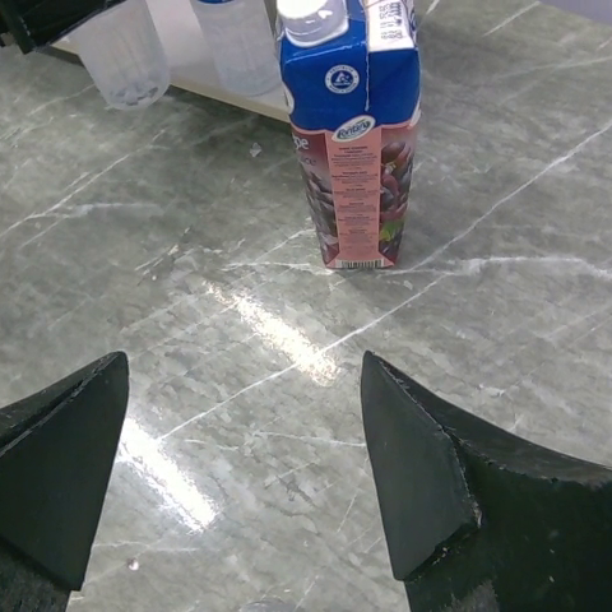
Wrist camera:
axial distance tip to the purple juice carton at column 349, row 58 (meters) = 0.152
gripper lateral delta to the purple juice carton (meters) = 0.046 right
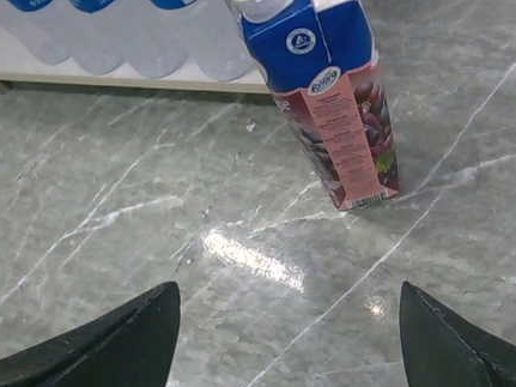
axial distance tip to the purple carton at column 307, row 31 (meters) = 0.163
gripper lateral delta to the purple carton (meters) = 0.006 right
